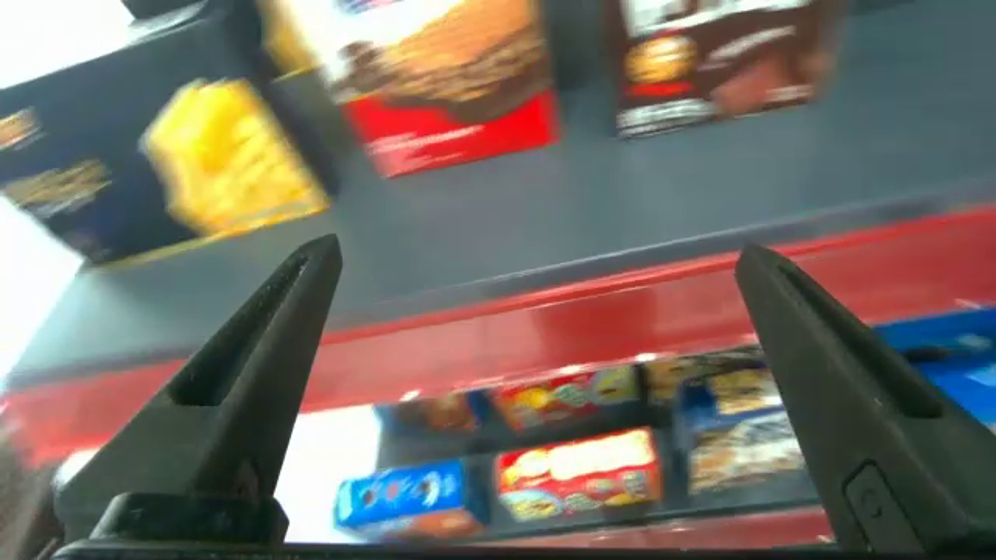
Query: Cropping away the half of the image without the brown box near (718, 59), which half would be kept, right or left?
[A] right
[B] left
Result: A
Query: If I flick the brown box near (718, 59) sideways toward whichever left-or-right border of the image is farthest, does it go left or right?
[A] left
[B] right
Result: A
